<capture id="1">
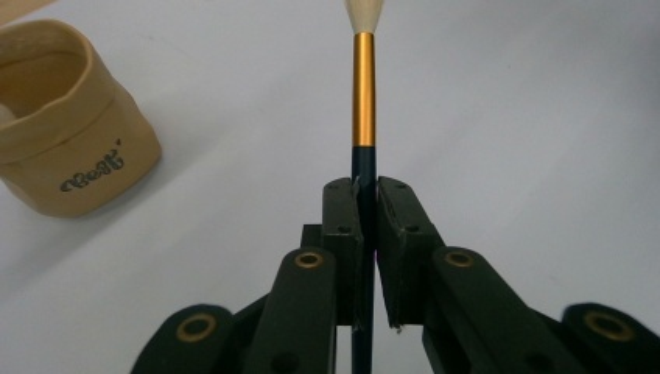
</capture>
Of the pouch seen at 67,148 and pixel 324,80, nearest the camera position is the pouch seen at 67,148.
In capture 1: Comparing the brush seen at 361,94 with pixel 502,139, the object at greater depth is pixel 502,139.
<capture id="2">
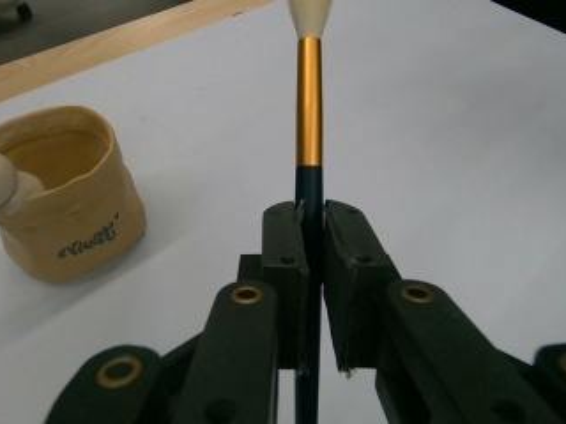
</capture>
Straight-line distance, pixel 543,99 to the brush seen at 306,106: 373 mm.
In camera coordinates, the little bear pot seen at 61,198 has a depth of 188 mm.
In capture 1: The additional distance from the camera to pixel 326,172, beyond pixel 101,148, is 43 mm.
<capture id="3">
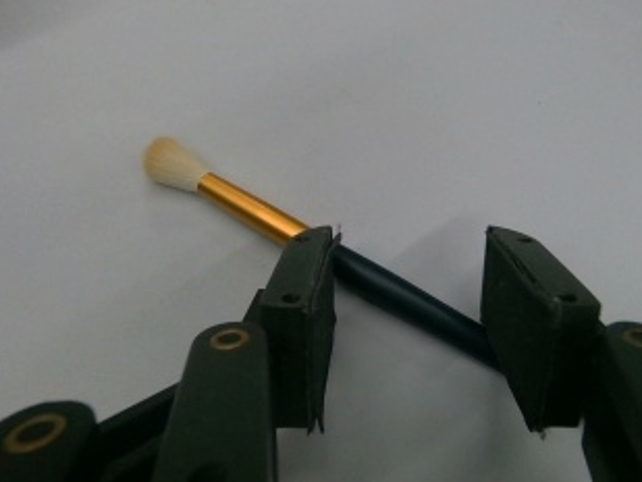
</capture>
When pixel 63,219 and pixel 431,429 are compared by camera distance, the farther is pixel 63,219.
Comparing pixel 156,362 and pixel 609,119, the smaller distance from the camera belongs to pixel 156,362.
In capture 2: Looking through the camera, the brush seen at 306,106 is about 90 mm away.
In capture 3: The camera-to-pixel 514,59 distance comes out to 139 mm.
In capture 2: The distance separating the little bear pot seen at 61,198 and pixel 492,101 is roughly 364 mm.
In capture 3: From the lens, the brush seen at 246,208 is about 117 mm away.
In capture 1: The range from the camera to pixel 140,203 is 212 mm.
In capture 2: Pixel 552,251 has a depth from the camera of 268 mm.
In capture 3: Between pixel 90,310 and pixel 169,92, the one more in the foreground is pixel 90,310.
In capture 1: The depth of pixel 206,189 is 216 mm.
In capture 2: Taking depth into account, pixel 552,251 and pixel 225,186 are 235 mm apart.
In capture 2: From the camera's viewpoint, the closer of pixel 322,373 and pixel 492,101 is pixel 322,373.
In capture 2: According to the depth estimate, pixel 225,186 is 289 mm from the camera.
